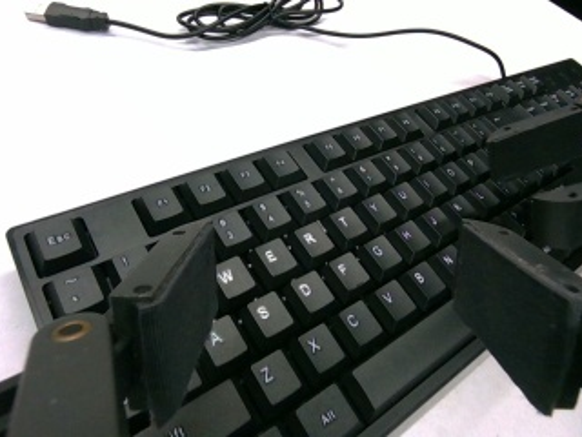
**Question:** does the letter keys near (333, 274) sit further than 380 mm away from the lens
True or false?
**Answer:** false

**Question:** quick q: the surface at (553, 144) under 70 mm from the cam? True or false?
**Answer:** false

**Question:** What distance separates the surface at (321, 239) from the camera? (Unit: millimetres)
**Answer:** 164 mm

